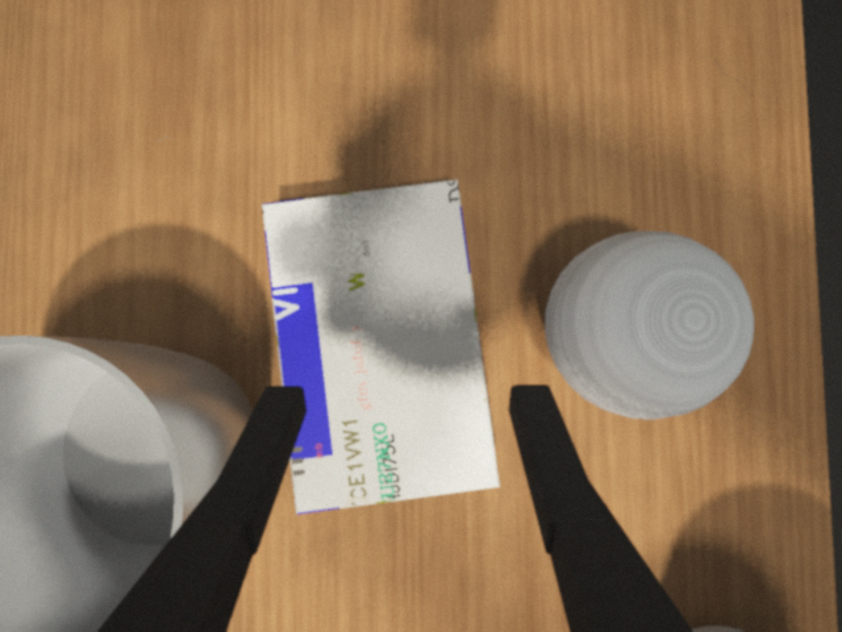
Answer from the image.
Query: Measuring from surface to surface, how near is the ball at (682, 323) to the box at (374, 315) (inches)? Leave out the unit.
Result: 1
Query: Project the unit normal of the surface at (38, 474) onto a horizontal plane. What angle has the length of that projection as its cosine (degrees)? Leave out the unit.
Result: 8
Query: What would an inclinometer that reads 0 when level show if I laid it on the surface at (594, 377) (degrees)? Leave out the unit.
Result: 63
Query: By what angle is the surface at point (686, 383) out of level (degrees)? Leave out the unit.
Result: 37
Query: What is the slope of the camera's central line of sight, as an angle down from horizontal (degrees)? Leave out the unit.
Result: 86
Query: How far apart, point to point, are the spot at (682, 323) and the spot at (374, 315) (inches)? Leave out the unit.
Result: 4
